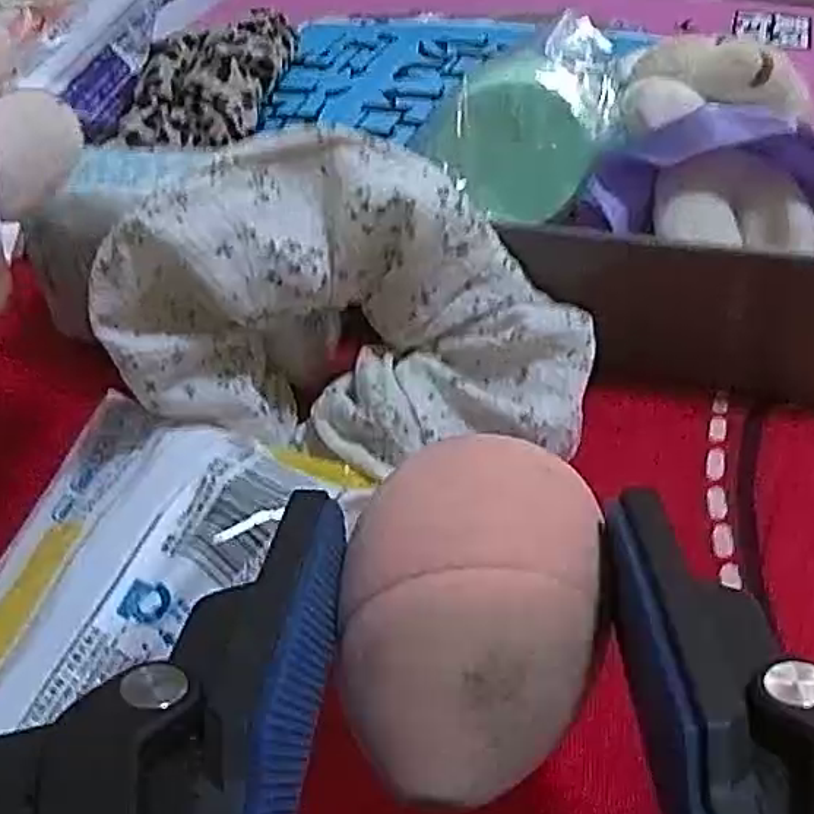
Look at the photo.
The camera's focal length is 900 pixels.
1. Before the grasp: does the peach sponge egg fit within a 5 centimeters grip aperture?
Yep.
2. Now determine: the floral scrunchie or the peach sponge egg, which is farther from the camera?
The floral scrunchie.
